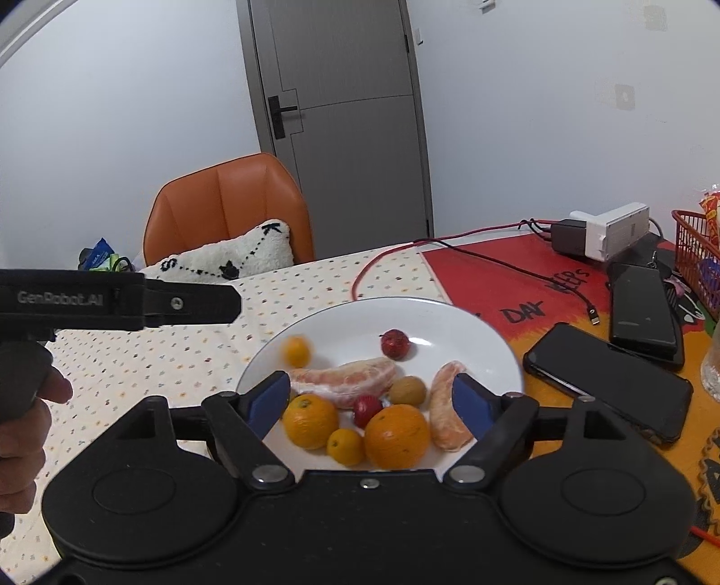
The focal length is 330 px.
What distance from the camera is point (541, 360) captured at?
0.833ft

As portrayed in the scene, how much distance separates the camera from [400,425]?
18.7 centimetres

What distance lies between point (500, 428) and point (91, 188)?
2311 millimetres

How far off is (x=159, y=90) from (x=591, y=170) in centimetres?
198.0

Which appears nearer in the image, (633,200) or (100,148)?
(633,200)

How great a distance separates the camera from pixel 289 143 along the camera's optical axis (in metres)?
1.60

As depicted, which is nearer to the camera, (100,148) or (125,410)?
(125,410)

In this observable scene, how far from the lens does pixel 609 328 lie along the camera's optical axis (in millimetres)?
263

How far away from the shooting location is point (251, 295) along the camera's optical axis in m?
0.45

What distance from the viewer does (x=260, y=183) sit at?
841mm

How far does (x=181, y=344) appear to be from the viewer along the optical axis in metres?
0.36

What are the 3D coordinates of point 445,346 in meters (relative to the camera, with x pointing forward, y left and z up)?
(0.275, -0.063, -0.041)

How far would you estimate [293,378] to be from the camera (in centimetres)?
25.9

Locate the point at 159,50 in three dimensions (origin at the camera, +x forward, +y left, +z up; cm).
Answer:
(117.5, 114.6, 134.6)

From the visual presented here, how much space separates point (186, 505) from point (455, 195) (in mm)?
1612

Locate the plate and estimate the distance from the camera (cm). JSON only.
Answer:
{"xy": [360, 315], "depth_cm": 31.1}

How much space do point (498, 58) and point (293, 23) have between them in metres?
1.14
